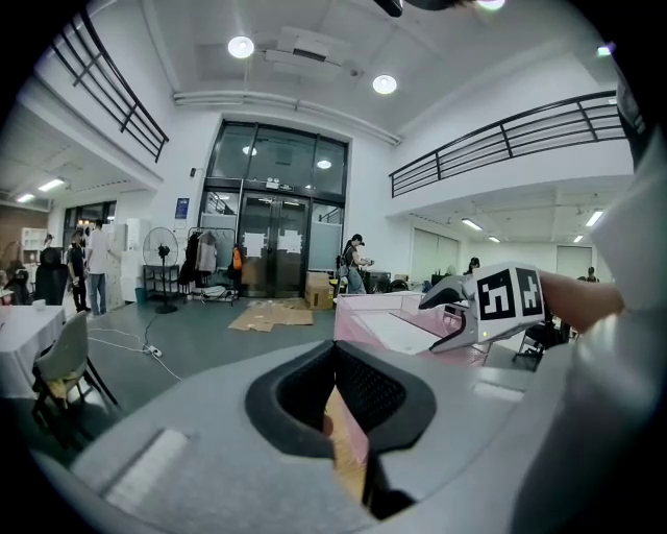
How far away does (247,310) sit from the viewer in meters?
2.683

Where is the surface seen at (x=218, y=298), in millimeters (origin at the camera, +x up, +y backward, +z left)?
(-738, -2908, 2453)

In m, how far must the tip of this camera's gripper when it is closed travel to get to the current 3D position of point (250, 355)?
1.879

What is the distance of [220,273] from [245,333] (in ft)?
6.495

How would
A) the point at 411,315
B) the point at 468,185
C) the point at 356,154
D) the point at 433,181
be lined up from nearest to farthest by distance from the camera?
the point at 411,315, the point at 468,185, the point at 433,181, the point at 356,154

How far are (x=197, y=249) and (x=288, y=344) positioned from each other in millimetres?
2534

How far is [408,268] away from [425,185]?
255.3 centimetres

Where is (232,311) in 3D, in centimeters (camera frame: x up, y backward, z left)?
(-85.8, -253.3, 181.9)

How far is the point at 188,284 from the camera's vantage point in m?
2.568

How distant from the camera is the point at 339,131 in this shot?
347.2 centimetres

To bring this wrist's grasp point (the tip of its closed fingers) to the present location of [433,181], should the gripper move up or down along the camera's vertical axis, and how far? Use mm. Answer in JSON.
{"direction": "up", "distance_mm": 1819}

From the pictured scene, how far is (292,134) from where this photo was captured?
3389mm

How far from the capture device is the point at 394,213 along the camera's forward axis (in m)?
3.940

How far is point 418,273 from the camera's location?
483.5cm

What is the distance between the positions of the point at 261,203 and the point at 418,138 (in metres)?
4.381

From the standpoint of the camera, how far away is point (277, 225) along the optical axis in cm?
350.1

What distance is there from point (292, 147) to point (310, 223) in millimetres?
2112

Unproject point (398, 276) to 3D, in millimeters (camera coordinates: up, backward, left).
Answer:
(-369, -4491, -1998)

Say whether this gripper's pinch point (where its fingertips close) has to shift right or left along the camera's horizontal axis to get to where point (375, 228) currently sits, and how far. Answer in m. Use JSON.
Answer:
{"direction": "right", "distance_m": 1.181}

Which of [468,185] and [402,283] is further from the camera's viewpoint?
[402,283]

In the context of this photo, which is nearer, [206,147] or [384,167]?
[206,147]

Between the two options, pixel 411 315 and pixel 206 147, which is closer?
pixel 411 315

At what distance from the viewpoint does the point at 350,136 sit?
3.607m

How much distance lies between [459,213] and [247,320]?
5.233 meters

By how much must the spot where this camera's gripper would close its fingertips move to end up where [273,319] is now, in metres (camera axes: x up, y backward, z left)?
(-0.868, -2.341, 0.987)

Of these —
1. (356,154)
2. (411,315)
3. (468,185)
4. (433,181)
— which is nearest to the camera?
(411,315)

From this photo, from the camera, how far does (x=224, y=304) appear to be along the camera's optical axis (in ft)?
9.216
